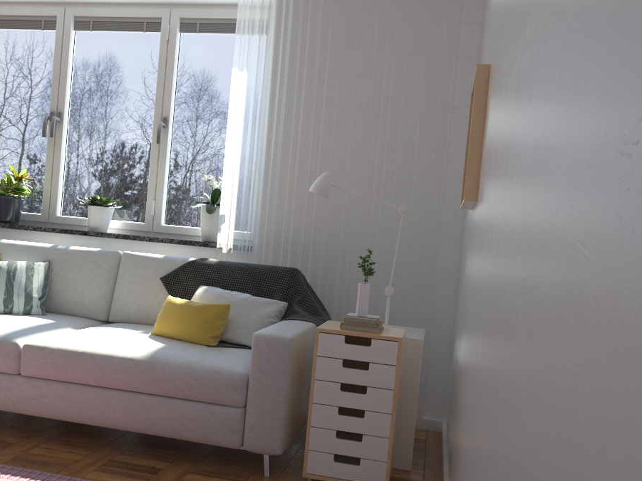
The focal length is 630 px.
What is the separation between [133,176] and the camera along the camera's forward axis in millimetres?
4169

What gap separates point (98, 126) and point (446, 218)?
93.7 inches

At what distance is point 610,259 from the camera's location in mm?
480

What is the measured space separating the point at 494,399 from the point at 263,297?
88.3 inches

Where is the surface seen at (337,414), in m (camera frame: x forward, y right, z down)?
(2.52, 0.07, 0.70)

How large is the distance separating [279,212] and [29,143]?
1.96 meters

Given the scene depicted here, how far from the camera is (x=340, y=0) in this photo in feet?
11.8

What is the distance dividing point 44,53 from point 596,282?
4.54 meters

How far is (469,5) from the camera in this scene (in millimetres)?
3550

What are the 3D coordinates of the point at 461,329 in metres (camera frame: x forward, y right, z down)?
(2.72, 0.60, 0.38)

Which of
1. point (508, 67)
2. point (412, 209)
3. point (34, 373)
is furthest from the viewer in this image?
point (412, 209)

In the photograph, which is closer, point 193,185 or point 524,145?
point 524,145

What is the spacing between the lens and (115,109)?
13.8 feet

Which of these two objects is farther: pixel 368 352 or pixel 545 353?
pixel 368 352

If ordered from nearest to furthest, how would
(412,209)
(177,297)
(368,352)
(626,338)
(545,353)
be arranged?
(626,338), (545,353), (368,352), (177,297), (412,209)

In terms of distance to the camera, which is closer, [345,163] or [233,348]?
[233,348]

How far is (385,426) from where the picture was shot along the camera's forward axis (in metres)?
2.48

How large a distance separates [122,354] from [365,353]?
3.45 feet

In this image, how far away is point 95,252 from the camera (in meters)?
3.58

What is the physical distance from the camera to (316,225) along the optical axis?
362 cm

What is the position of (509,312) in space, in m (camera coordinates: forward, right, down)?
(1.08, 0.32, 0.12)

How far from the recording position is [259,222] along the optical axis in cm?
368

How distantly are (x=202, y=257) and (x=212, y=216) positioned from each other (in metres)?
0.26
